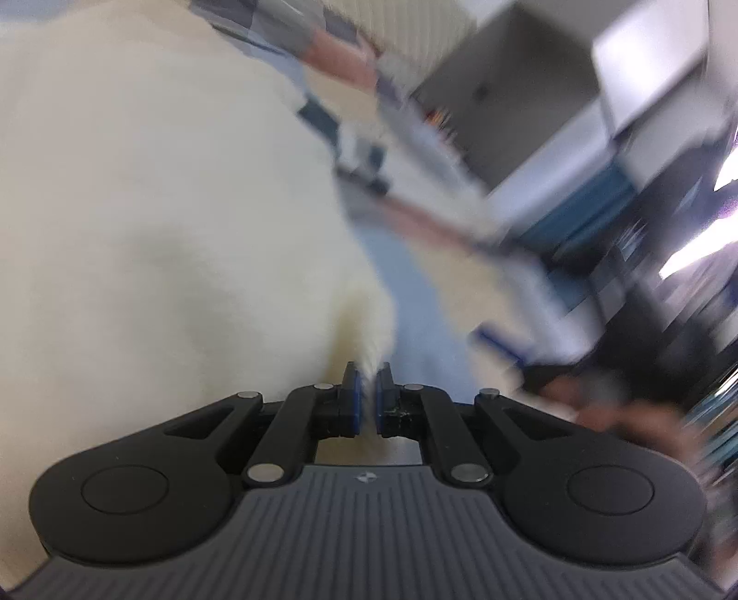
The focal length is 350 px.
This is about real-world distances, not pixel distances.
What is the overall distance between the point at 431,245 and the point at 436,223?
0.091 meters

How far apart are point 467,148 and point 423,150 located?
880 mm

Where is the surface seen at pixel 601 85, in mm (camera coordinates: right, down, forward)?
(1006, -903, 1071)

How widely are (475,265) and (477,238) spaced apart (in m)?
0.119

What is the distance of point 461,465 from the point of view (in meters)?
0.063

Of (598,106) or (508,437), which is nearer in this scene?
(508,437)

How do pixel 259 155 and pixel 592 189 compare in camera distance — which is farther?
pixel 592 189

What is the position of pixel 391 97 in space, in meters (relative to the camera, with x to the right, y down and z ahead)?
(0.061, -0.599, 0.954)

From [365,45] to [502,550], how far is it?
1.299 m

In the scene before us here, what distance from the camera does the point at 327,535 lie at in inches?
1.77

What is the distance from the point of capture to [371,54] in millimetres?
1034

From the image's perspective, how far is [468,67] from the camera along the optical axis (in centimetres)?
134.6

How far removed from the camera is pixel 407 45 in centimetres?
112.6

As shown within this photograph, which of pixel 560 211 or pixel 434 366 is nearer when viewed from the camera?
pixel 434 366

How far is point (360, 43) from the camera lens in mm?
956

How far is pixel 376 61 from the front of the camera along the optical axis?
1094 millimetres

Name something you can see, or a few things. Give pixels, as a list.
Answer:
- fluffy cream-white knitted garment (162, 208)

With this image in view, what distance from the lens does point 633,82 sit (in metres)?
1.077
